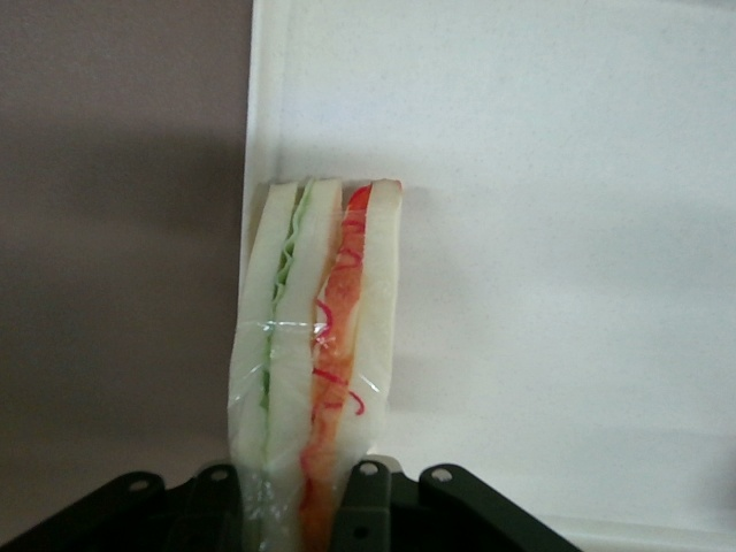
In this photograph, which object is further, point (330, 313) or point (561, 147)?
point (561, 147)

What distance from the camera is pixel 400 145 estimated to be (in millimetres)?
172

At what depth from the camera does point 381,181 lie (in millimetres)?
172

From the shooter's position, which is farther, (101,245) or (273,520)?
(101,245)

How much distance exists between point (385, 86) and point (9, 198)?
15.9cm

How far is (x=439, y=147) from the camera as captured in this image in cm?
17.3

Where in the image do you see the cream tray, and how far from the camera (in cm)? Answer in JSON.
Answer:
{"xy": [518, 229], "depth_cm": 18.2}

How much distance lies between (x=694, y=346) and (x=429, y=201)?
135mm

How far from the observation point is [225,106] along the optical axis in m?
0.171

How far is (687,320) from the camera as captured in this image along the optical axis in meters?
0.192

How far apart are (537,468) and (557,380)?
0.156ft

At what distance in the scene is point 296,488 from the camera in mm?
113

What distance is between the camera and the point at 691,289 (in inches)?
7.41

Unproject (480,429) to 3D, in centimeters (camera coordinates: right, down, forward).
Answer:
(5.1, 6.9, 20.7)

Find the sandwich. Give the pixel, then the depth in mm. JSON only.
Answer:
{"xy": [317, 344], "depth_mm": 127}

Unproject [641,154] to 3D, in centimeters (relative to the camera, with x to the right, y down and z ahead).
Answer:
(10.6, -5.0, 17.4)

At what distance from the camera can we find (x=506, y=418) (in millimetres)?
205
